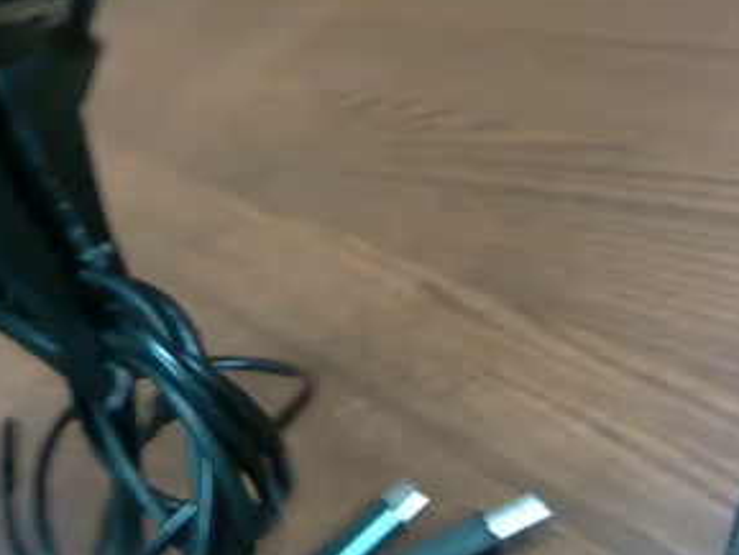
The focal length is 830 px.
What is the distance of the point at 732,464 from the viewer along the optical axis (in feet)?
1.081

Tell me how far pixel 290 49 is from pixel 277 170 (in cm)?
16.5

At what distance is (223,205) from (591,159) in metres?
0.256

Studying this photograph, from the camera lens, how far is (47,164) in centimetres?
19.2

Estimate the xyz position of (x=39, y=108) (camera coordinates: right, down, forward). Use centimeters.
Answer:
(-7.9, -4.1, 19.3)

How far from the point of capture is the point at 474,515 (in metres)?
0.356

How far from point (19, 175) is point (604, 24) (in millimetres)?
451

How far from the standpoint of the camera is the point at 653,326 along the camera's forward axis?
38.4 cm

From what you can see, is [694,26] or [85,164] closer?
[85,164]

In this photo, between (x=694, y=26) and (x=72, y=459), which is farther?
(x=694, y=26)

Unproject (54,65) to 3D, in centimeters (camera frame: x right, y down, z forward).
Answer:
(-7.8, -5.2, 19.9)

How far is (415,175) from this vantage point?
0.522 m

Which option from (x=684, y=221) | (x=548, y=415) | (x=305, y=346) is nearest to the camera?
(x=548, y=415)

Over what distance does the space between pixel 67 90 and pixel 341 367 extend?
26.6cm

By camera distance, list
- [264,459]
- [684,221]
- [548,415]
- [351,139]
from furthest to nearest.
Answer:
[351,139] > [684,221] > [548,415] > [264,459]

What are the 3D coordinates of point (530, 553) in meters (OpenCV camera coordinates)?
(0.063, 0.108, 0.337)

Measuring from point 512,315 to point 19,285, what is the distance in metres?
0.278

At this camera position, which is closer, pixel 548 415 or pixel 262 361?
pixel 548 415

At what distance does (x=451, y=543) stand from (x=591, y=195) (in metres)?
0.202

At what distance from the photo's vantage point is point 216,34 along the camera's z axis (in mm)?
783

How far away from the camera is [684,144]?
44.9 centimetres

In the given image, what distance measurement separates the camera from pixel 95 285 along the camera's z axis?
196 mm

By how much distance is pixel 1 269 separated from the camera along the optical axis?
18.3 centimetres
